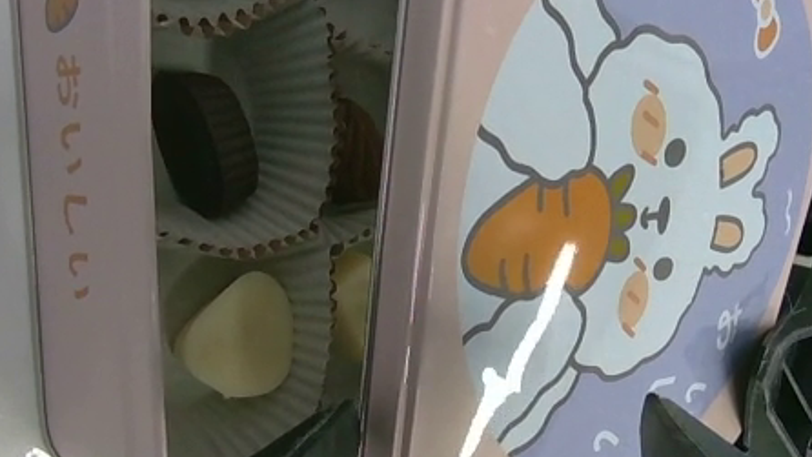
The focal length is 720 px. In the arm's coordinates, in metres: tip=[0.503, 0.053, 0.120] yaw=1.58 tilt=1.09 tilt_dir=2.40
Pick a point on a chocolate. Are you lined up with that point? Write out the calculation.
Chocolate: at (197, 117)
Going straight down, the gripper lands at: (464, 402)
Gap right in the picture ≈ -0.015 m
Gap up in the picture ≈ 0.064 m
Picture right, in the arm's axes = (cos(yaw), sin(yaw)) = (cos(1.58), sin(1.58)) = (-0.009, 1.000)
Picture up, in the arm's axes = (-sin(yaw), cos(yaw)) = (-1.000, -0.009)
Move = gap right * picture right + gap up * picture up = -0.015 * (-0.009, 1.000) + 0.064 * (-1.000, -0.009) = (-0.064, -0.016) m
Target = tip + move = (0.503, 0.053) + (-0.064, -0.016) = (0.439, 0.037) m
Length of the move = sqrt((-0.064)^2 + (-0.016)^2) = 0.066 m
Lined up (within 0.02 m)? 0.066 >= 0.02, so no
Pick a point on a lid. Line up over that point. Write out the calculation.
Lid: at (619, 79)
Going straight down, the gripper lands at: (464, 402)
Gap right in the picture ≈ 0.036 m
Gap up in the picture ≈ 0.070 m
Picture right, in the arm's axes = (cos(yaw), sin(yaw)) = (cos(1.58), sin(1.58)) = (-0.009, 1.000)
Picture up, in the arm's axes = (-sin(yaw), cos(yaw)) = (-1.000, -0.009)
Move = gap right * picture right + gap up * picture up = 0.036 * (-0.009, 1.000) + 0.070 * (-1.000, -0.009) = (-0.070, 0.035) m
Target = tip + move = (0.503, 0.053) + (-0.070, 0.035) = (0.433, 0.088) m
Length of the move = sqrt((-0.070)^2 + 0.035^2) = 0.078 m
Lined up to begin with (within 0.02 m)? 0.078 >= 0.02, so no
